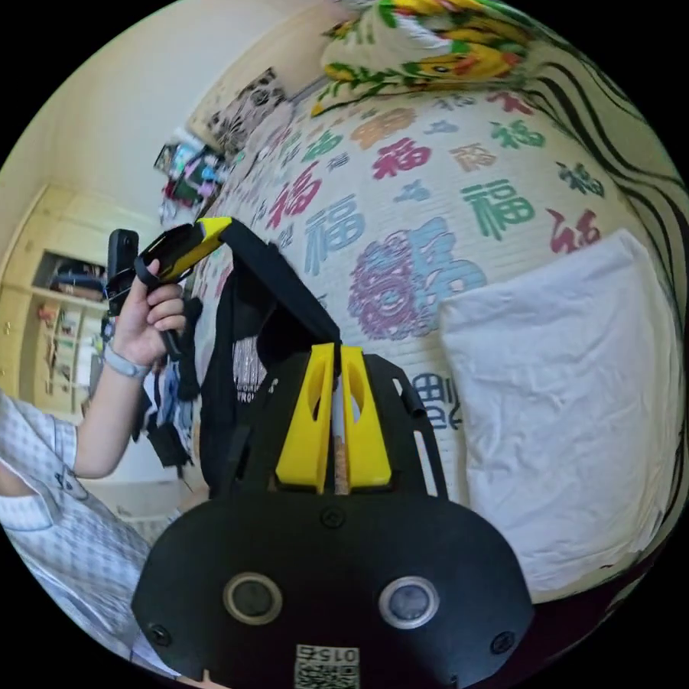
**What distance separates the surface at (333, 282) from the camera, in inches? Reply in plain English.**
The distance from the camera to the surface at (333, 282) is 14.0 in.

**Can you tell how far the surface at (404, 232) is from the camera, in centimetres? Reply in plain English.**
The camera sees the surface at (404, 232) at a depth of 29.4 cm.

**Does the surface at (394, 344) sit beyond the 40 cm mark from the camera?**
Nope.

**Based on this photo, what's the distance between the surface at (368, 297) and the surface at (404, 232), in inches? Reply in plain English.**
The distance of the surface at (368, 297) from the surface at (404, 232) is about 4.6 in.

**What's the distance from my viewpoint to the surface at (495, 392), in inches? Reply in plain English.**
The estimated depth of the surface at (495, 392) from the camera is 6.6 in.

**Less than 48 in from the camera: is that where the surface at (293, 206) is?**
Yep.

